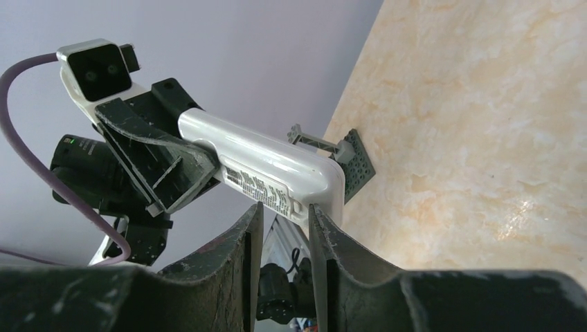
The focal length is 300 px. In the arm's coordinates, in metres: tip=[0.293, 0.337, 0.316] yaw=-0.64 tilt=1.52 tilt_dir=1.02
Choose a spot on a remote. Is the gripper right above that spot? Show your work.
Remote: pixel (277, 167)
Where the gripper would land: (564, 284)
Error right in the image ≈ 0.001 m
Error up in the image ≈ 0.022 m
Image right, in the arm's axes = (cos(yaw), sin(yaw)) = (cos(-0.64), sin(-0.64)) = (0.802, -0.597)
Image up, in the arm's axes = (-sin(yaw), cos(yaw)) = (0.597, 0.802)
Move = error right × image right + error up × image up = 0.001 × (0.802, -0.597) + 0.022 × (0.597, 0.802) = (0.014, 0.017) m
New position = tip + move = (0.293, 0.337) + (0.014, 0.017) = (0.307, 0.354) m
Length of the move = √(0.014² + 0.017²) = 0.022 m
Lined up (within 0.02 m)? 0.022 ≥ 0.02, so no
